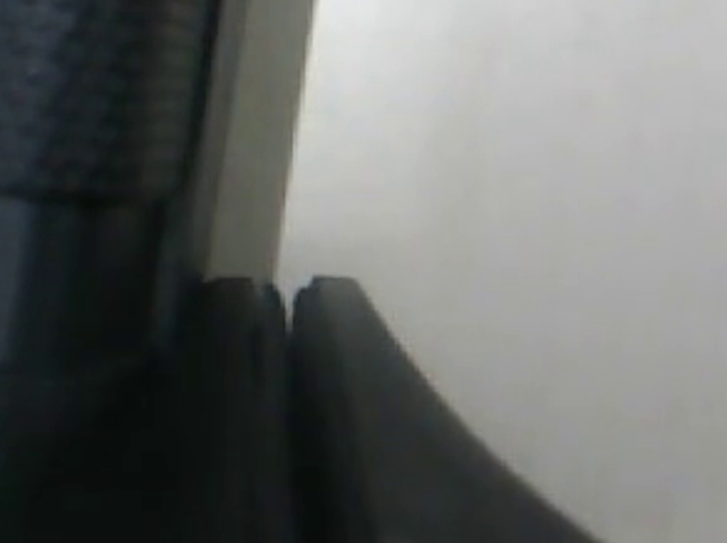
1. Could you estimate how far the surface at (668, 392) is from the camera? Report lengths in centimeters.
14.1 centimetres from the camera.
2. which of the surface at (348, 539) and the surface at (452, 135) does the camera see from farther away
It would be the surface at (452, 135).
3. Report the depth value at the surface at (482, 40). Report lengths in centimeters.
13.7 centimetres or so.
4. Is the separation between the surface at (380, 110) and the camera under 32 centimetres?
yes
